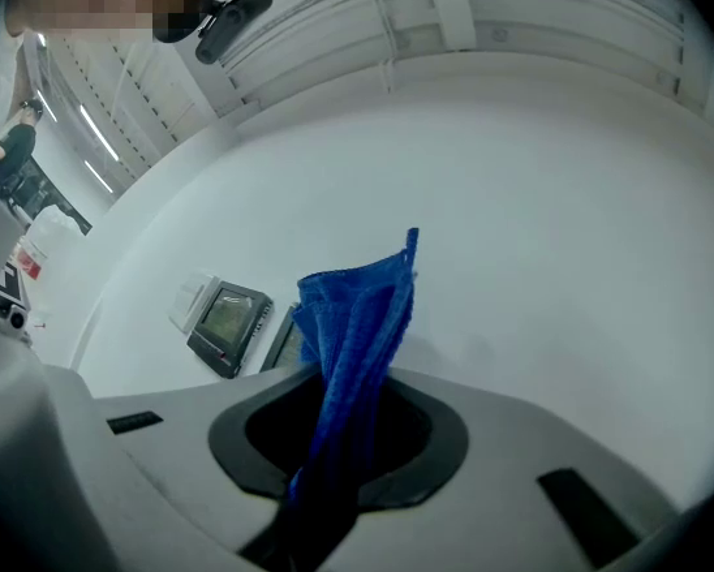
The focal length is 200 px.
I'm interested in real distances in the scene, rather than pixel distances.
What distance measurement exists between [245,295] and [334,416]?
157mm

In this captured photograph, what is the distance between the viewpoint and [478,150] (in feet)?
0.647

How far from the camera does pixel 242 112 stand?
106.2cm

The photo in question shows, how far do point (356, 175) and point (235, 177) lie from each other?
441 mm

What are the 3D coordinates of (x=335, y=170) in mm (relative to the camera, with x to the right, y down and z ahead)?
(-34, -188, 286)

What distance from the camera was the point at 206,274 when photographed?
24.7 centimetres

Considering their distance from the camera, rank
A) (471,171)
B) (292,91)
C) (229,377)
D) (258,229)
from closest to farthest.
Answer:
(229,377) < (471,171) < (258,229) < (292,91)

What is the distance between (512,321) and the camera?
0.105 meters

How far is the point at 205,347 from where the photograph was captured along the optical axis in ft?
0.545

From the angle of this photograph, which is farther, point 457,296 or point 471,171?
point 471,171

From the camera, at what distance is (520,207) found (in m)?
0.138

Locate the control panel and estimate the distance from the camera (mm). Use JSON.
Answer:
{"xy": [229, 321], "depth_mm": 173}

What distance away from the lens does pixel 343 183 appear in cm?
25.7

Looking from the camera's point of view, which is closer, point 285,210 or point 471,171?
point 471,171

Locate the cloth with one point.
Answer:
[358,328]

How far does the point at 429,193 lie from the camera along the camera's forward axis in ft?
0.610

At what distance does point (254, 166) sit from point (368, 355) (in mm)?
601

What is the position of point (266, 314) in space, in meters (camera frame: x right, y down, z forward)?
(-0.085, 0.028, 0.175)

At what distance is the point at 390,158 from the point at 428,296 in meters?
0.230
